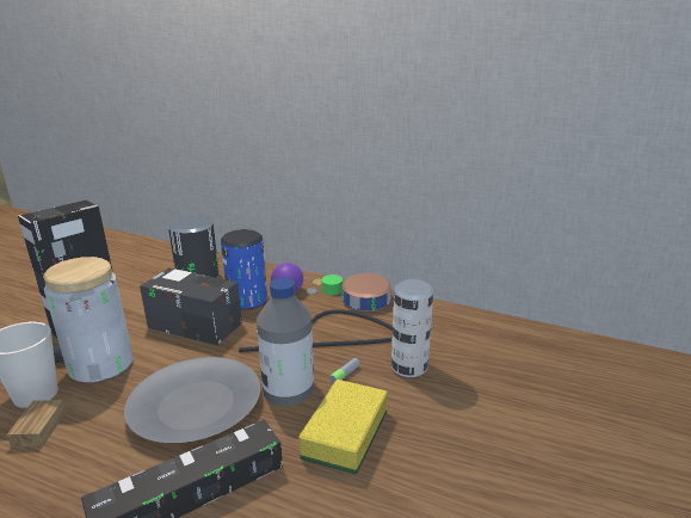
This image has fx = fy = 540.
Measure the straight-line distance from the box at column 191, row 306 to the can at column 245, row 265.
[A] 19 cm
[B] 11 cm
[B]
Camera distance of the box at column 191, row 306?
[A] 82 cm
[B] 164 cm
[A]
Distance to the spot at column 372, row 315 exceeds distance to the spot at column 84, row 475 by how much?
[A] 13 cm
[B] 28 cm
[B]
